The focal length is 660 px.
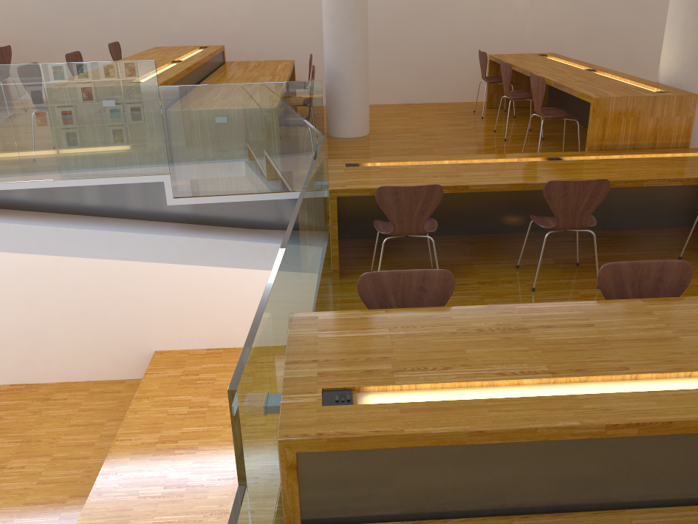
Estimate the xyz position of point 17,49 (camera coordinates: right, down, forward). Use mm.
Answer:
(-3894, -2498, 7784)

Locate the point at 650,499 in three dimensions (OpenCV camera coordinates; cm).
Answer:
(90, 71, 194)

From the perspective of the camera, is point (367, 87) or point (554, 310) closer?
point (554, 310)

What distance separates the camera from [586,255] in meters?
4.50

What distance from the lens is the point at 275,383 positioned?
2350 mm

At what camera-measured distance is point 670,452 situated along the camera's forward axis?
6.15 ft

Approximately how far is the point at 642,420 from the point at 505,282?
233 centimetres

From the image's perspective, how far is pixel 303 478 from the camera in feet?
6.09

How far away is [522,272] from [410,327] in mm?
2116

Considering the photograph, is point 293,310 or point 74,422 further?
point 74,422

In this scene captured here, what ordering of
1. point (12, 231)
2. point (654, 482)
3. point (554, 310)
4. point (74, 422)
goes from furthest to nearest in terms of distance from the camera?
point (74, 422) > point (12, 231) > point (554, 310) > point (654, 482)

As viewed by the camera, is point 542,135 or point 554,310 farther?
point 542,135

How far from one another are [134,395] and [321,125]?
6076mm

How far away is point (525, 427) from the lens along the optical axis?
5.92ft

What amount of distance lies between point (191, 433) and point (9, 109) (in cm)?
447

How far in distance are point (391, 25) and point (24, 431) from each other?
271 inches

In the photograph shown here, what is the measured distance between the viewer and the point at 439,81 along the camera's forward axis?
26.6ft

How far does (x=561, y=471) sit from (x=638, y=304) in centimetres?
89

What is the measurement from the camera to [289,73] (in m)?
6.38

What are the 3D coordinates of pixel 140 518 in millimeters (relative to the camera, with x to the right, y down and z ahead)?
(-2035, 2506, 6413)

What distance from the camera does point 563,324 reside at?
7.68ft

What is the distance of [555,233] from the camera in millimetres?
4898

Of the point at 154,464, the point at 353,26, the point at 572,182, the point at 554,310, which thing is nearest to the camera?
the point at 554,310
